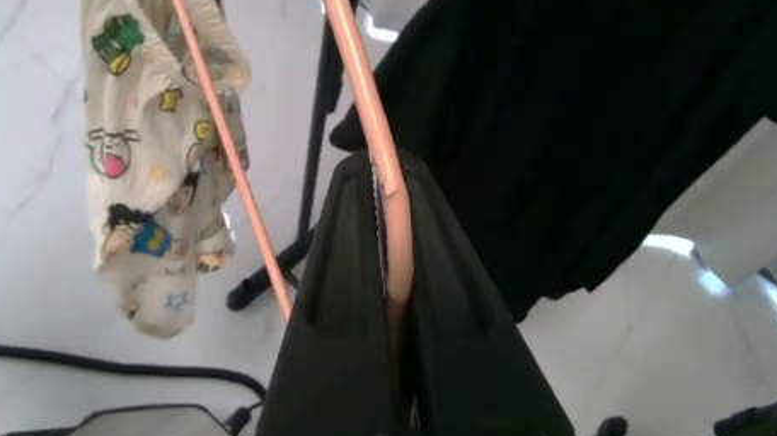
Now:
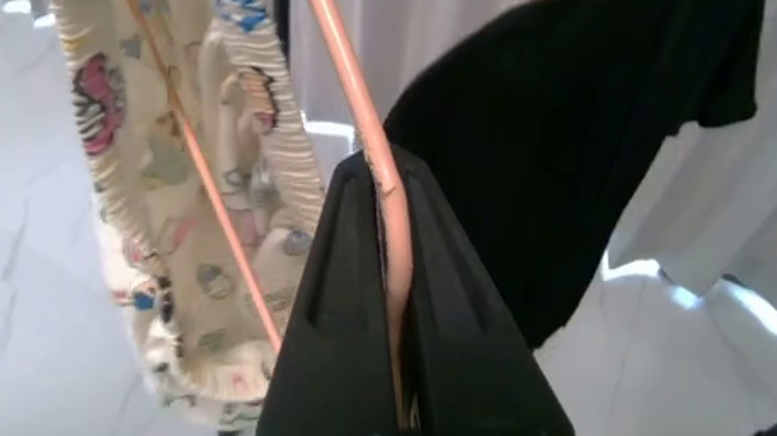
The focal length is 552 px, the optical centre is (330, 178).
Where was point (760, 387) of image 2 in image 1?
[762, 383]
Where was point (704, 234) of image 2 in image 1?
[752, 222]
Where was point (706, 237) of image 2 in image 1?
[753, 226]
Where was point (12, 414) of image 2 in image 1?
[43, 245]
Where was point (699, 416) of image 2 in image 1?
[692, 394]
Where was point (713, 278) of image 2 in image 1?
[749, 271]
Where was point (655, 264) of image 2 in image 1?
[689, 243]
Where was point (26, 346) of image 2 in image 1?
[64, 187]
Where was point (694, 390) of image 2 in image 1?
[694, 370]
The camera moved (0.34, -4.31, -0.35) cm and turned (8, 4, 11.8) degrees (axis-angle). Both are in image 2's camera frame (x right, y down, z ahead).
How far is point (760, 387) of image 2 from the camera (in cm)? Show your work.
In image 1: (762, 383)
Lens distortion: too large to triangulate
Depth by eye ≈ 118.8 cm
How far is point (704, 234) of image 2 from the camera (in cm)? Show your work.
In image 1: (752, 222)
Lens distortion: too large to triangulate
Depth by eye ≈ 121.6 cm
